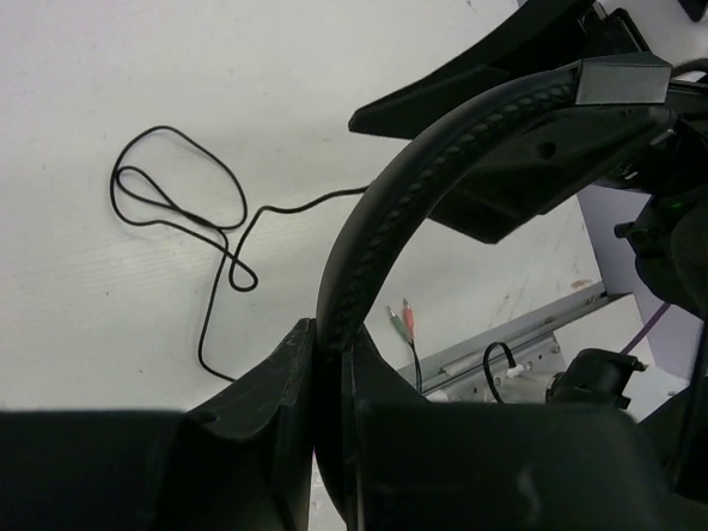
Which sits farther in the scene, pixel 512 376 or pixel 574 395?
pixel 512 376

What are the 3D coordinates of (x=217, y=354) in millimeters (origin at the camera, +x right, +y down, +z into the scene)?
(-129, 84, 435)

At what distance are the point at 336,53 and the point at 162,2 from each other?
194mm

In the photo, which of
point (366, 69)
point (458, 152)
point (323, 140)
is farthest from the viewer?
point (366, 69)

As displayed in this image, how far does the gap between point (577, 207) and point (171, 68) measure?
0.594 metres

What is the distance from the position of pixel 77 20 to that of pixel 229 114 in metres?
0.153

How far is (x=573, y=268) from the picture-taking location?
2.285 feet

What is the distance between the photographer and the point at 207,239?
449mm

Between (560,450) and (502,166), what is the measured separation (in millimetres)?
190

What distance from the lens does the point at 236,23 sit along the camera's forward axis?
0.503 meters

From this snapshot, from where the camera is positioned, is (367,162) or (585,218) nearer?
(367,162)

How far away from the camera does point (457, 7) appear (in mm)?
669

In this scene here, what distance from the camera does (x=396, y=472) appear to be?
0.032 metres

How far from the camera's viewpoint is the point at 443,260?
0.580 meters

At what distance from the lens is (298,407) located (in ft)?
0.290

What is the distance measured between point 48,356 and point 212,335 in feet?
0.434

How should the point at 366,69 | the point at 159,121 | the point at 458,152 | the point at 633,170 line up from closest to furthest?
1. the point at 458,152
2. the point at 633,170
3. the point at 159,121
4. the point at 366,69

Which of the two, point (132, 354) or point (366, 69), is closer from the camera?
point (132, 354)

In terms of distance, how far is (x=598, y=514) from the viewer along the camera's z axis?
0.098 feet

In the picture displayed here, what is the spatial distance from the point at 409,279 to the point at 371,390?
1.536ft

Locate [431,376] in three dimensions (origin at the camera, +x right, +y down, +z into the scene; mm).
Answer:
(90, 129, 542)

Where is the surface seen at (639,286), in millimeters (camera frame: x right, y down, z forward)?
(441, 33, 721)

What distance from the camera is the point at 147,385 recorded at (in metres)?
0.403
